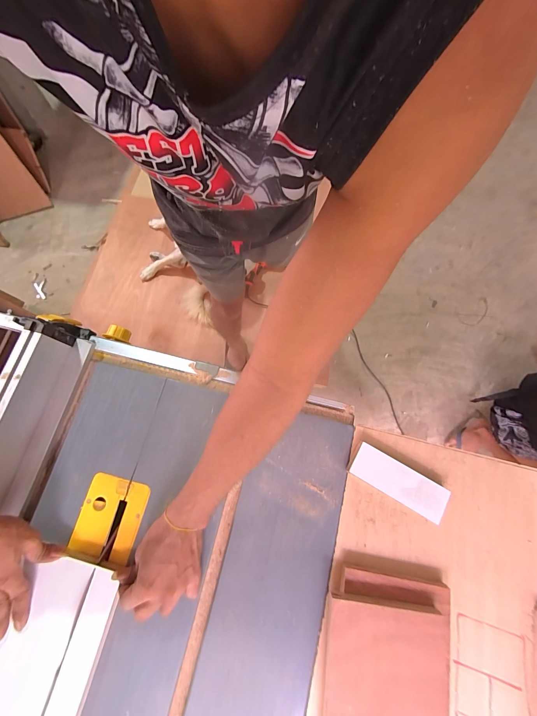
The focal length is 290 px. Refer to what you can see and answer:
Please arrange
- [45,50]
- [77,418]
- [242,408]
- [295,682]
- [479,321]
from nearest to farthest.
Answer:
[45,50] → [242,408] → [295,682] → [77,418] → [479,321]

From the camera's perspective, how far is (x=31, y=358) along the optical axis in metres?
0.43

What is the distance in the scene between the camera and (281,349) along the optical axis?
26.5 cm

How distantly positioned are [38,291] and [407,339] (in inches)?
74.62

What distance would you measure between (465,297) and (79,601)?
1.73 meters

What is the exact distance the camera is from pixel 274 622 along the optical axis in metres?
0.39

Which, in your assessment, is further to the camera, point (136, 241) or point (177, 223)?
point (136, 241)

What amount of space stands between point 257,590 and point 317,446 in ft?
0.71

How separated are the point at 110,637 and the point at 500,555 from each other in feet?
1.83

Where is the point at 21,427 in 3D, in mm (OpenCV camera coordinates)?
(-374, 105, 435)

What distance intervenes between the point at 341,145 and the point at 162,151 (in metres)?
0.17

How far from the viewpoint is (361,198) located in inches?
7.43

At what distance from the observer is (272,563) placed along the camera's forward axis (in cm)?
41.4

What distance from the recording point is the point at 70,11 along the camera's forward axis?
14.6 centimetres

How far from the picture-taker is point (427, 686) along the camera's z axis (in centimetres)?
34.8

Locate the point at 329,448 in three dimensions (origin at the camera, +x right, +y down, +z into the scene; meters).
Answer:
(0.096, 0.144, 0.457)

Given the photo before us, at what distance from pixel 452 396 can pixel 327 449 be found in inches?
43.96

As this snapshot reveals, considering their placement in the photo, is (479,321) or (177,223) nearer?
(177,223)

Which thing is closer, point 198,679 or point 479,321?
point 198,679

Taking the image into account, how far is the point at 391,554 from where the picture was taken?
0.42 m

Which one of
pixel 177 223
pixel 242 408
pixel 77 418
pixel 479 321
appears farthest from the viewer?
pixel 479 321

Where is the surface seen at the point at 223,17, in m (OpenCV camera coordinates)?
(-0.023, -0.173, 0.146)

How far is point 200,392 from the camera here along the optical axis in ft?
1.60
